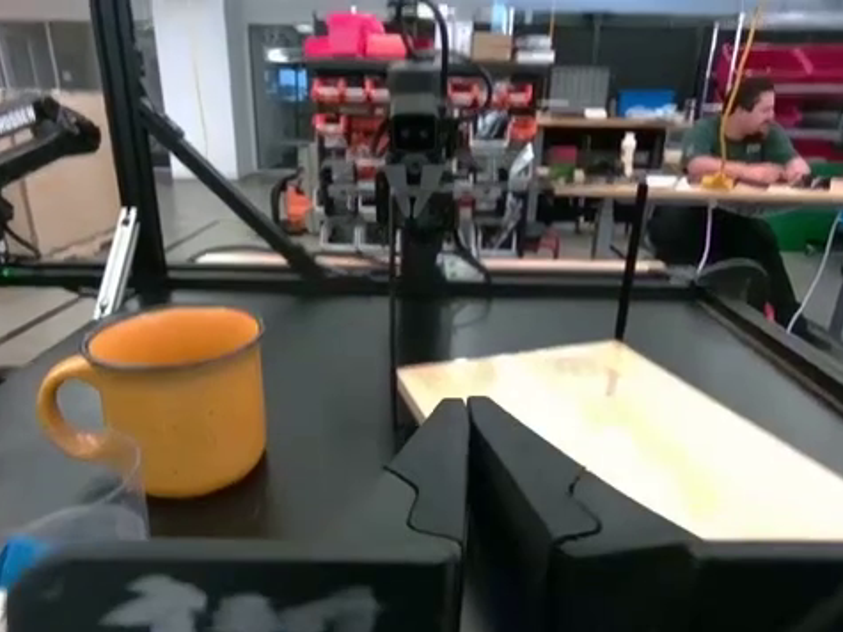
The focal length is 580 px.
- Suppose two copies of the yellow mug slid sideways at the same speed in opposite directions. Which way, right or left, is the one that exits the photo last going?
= right
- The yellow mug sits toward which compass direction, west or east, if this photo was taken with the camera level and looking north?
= west
